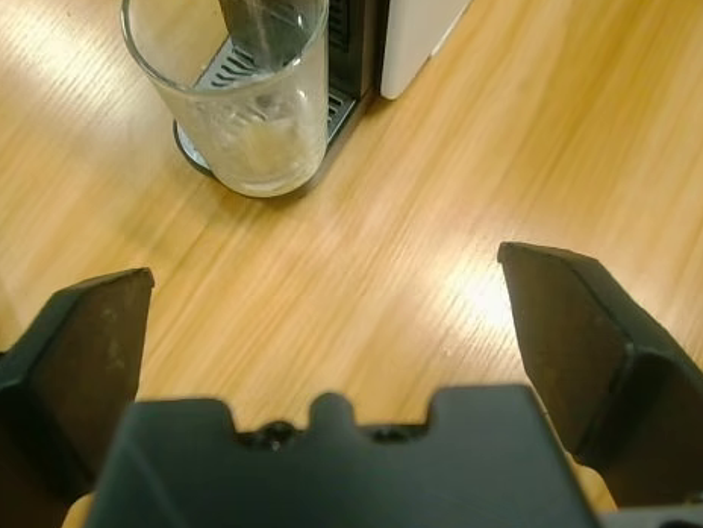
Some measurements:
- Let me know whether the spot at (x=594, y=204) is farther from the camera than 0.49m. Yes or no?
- No
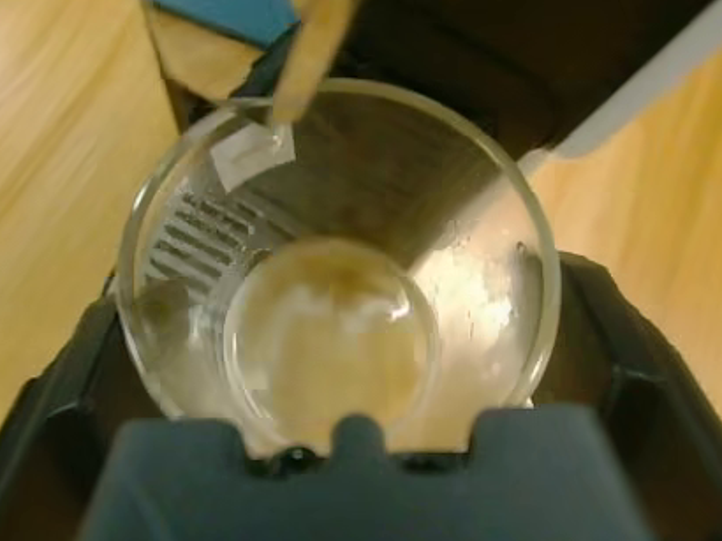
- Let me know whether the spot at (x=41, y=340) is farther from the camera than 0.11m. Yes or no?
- Yes
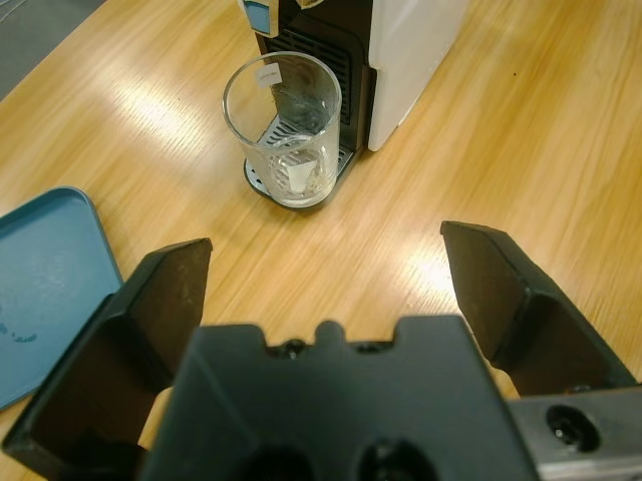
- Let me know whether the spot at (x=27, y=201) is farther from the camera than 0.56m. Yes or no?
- No
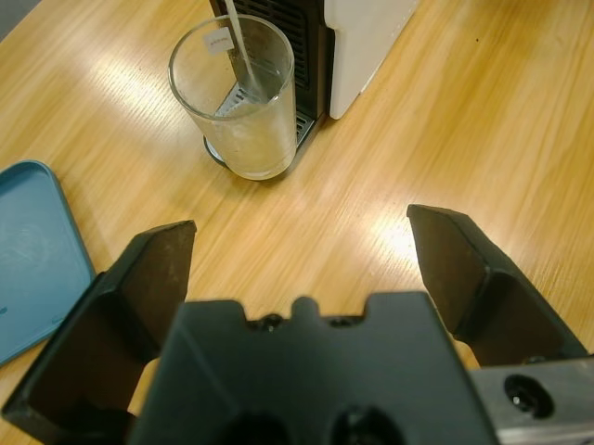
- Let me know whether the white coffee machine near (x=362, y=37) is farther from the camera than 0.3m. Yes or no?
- No
